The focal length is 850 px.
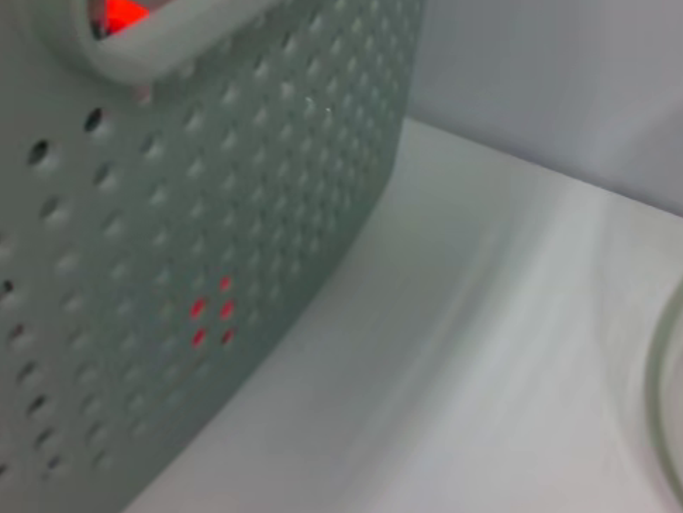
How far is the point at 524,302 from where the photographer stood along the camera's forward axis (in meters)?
0.26

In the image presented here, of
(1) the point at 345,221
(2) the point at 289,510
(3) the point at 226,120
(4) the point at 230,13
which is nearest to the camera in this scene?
(4) the point at 230,13

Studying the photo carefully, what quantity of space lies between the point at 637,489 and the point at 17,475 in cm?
15.0

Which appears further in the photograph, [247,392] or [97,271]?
[247,392]

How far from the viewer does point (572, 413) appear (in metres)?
0.23

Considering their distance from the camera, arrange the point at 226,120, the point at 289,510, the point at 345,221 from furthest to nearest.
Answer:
1. the point at 345,221
2. the point at 289,510
3. the point at 226,120

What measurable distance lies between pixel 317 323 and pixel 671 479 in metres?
0.10

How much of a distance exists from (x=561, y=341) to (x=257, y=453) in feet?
0.32

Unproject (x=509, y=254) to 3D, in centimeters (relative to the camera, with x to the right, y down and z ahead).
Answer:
(5.5, -0.1, 27.8)

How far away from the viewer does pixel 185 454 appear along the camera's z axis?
0.718 feet

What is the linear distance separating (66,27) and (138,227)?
5.2cm

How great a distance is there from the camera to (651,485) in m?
0.22

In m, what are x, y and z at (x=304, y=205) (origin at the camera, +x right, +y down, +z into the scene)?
(-0.009, -0.013, 0.211)

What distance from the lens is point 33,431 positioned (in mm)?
152

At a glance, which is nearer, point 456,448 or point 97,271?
point 97,271

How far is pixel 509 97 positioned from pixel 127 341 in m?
0.18

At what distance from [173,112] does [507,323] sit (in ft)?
0.48

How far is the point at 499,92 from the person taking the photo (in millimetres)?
302

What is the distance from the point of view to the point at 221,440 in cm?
22.3

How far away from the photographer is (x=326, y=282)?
0.866ft

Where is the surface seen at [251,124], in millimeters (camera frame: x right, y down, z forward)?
(-17, -26, 165)

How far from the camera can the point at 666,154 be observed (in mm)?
285

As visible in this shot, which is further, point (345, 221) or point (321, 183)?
point (345, 221)
